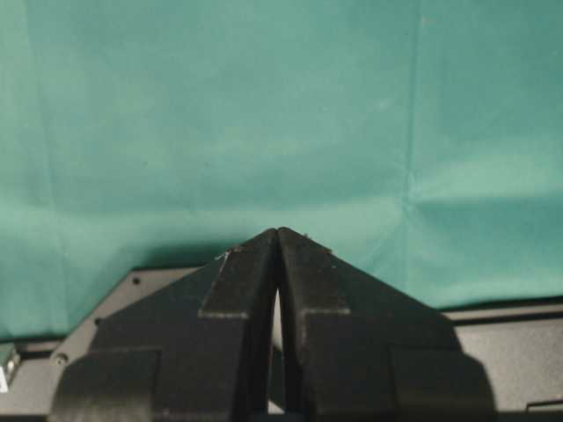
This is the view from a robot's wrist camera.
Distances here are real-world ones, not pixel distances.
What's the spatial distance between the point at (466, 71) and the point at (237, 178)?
about 13.6 cm

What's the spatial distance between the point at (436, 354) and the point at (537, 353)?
about 32.2 cm

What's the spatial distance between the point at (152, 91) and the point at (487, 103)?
about 18.0 cm

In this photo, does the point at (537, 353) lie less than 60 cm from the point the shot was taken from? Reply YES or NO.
YES

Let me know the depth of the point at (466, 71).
about 30.7 cm

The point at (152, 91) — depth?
about 29.5 cm

